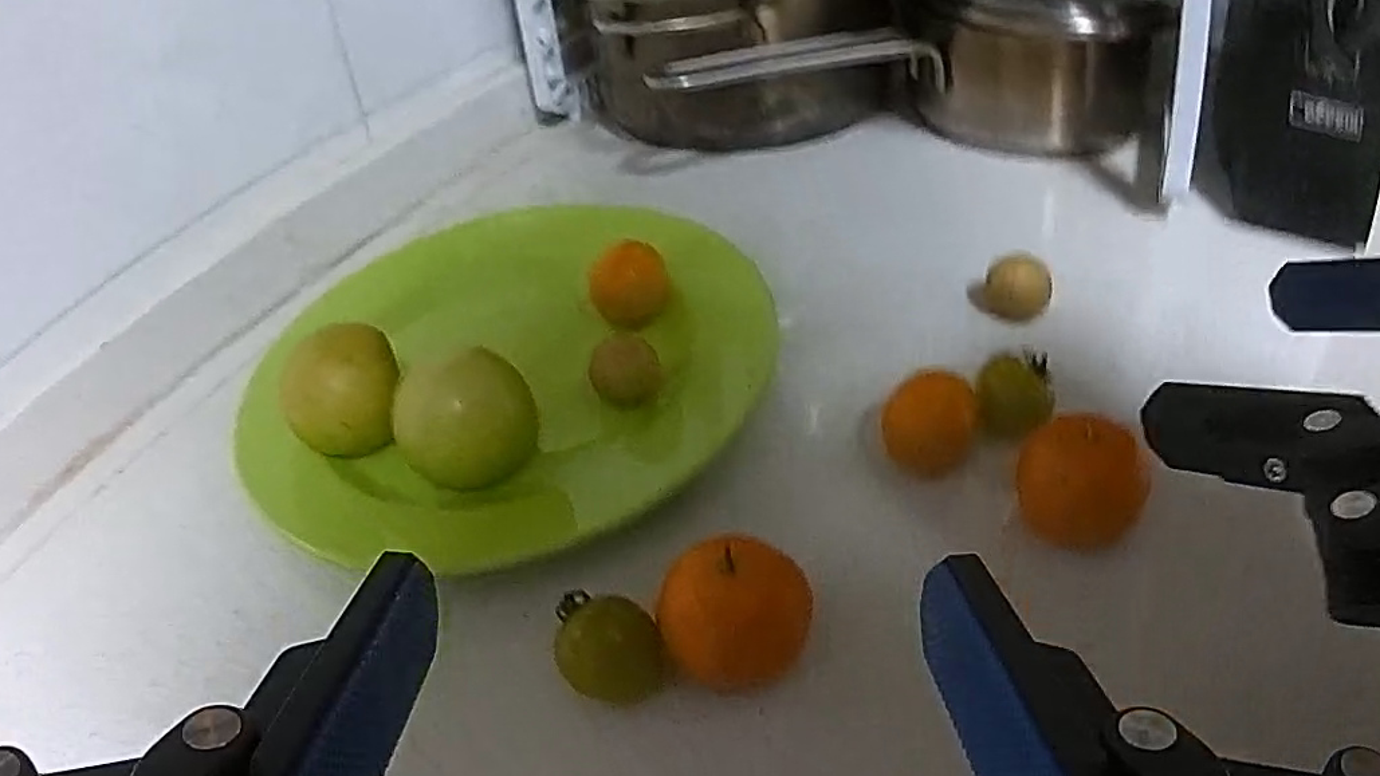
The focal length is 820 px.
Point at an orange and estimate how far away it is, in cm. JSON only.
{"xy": [735, 611], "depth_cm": 19.8}
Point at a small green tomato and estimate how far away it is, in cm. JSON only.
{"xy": [608, 648], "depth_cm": 20.4}
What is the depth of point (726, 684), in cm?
20.0
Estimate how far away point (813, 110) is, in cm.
46.7
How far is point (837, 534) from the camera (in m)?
0.251
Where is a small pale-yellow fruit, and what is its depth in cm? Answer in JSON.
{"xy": [1018, 288], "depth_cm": 31.0}
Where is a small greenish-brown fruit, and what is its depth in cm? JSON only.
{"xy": [625, 367], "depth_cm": 29.4}
